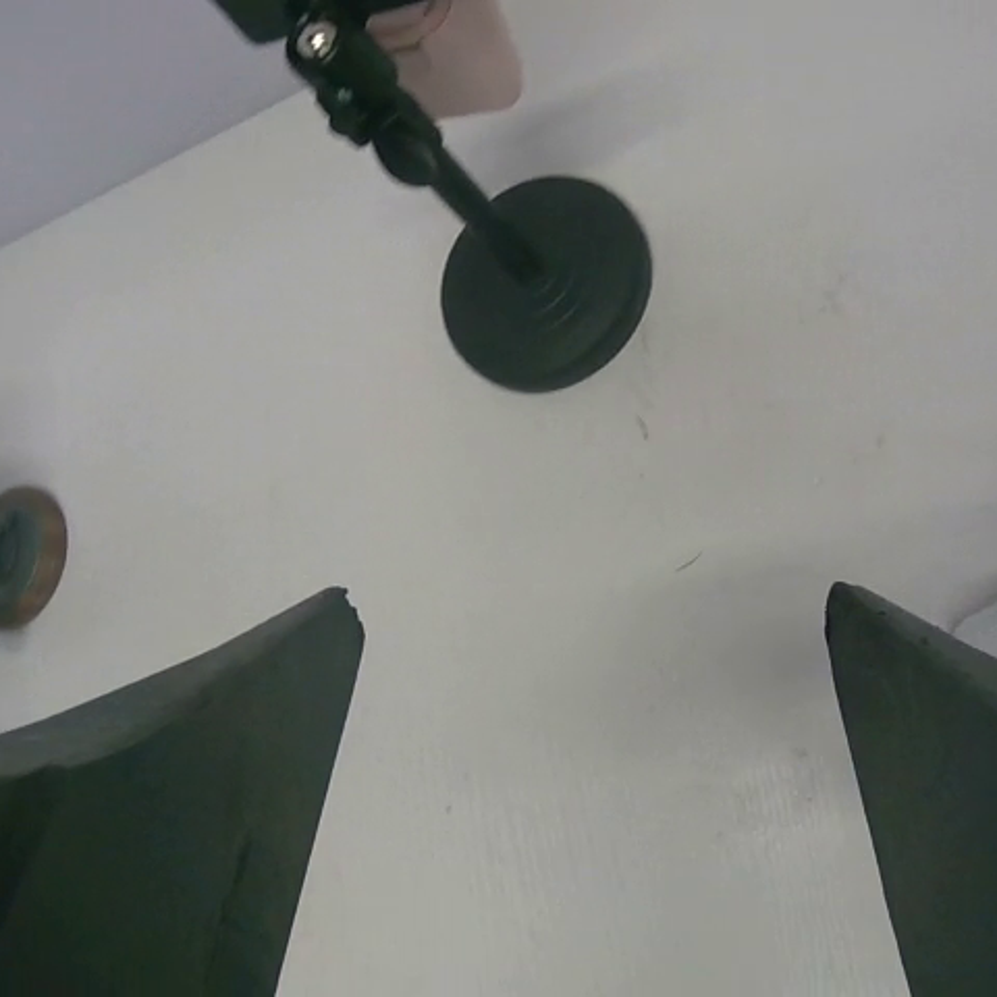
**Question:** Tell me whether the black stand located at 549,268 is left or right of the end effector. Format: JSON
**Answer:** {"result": "left"}

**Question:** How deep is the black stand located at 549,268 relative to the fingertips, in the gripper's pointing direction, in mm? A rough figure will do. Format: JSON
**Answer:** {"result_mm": 260}

